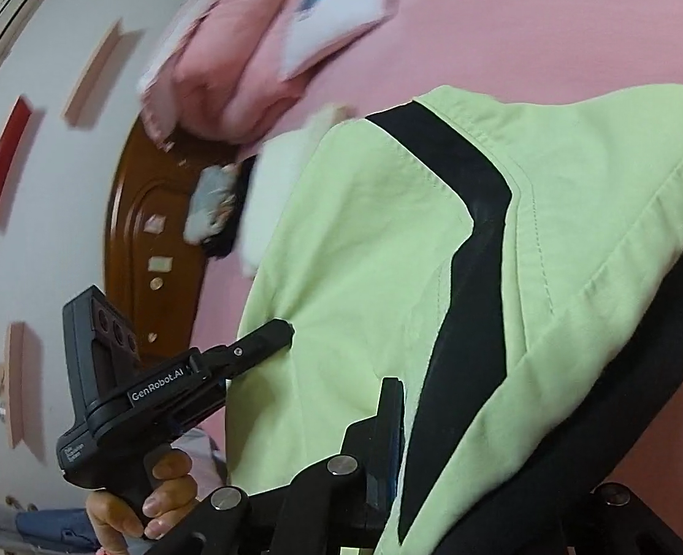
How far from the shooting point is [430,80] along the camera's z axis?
574mm

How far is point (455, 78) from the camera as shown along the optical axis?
51.9 cm

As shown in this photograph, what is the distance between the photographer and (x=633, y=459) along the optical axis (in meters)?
0.224

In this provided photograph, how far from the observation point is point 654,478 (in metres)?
0.201

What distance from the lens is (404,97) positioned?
0.627 m

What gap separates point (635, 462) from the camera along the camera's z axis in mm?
221

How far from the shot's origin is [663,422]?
21.0cm

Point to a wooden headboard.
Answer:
[152,221]
